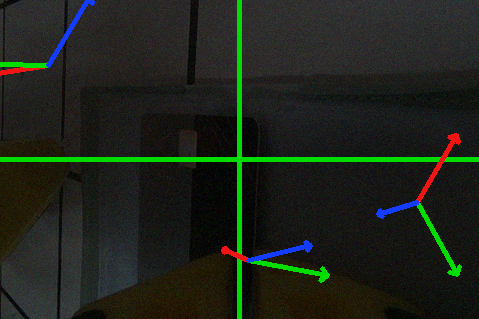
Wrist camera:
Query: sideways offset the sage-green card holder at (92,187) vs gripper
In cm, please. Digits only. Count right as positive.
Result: -6.4
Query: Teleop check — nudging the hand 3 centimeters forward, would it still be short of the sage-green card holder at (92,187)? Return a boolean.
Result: True
